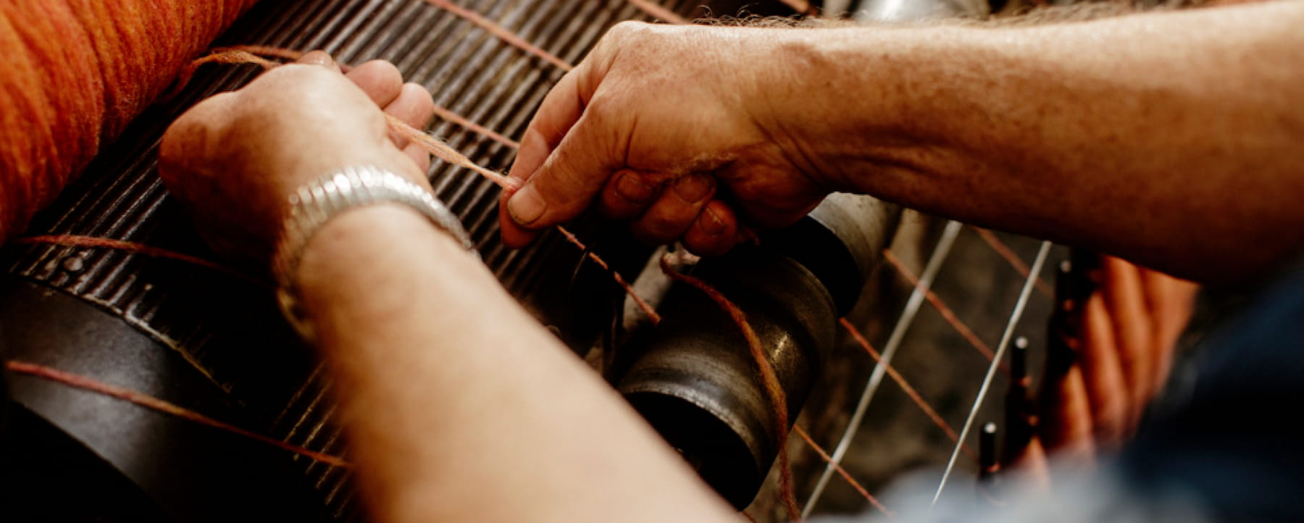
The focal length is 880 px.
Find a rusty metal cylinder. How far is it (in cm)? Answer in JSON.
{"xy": [787, 325], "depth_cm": 43.9}
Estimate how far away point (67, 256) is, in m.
0.429
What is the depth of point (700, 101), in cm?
43.1
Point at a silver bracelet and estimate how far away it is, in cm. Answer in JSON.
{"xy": [338, 202], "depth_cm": 35.0}
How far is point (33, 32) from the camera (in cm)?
38.0
